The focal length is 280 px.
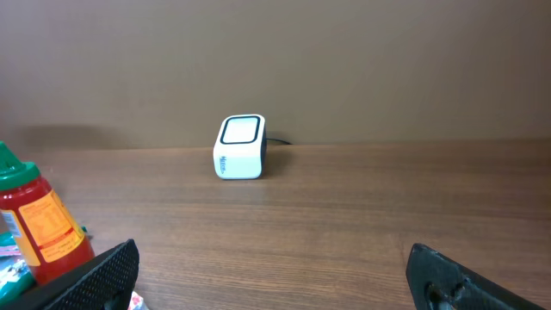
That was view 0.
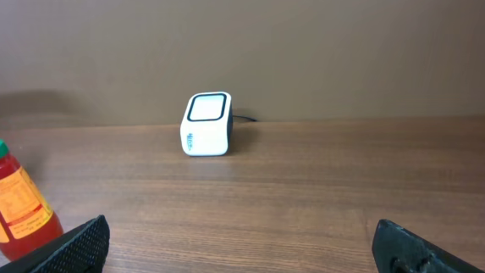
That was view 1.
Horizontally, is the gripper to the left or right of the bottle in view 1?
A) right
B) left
A)
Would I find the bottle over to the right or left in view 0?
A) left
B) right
A)
